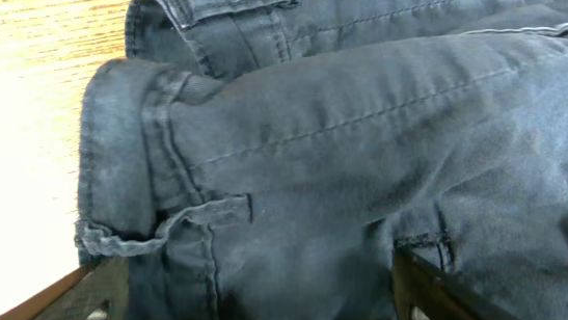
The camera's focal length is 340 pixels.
What direction, left or right, puts the gripper in line with the denim @ (339,114)? Reply in plain English.
Right for the denim @ (339,114).
Would moving the gripper 8 centimeters in its pointing direction leave it still before the denim @ (339,114)?
No
How far should the fingers shift up or down, in the wrist frame, to be in line with the denim @ (339,114)? Reply in plain English.
Jog 2.9 centimeters up.
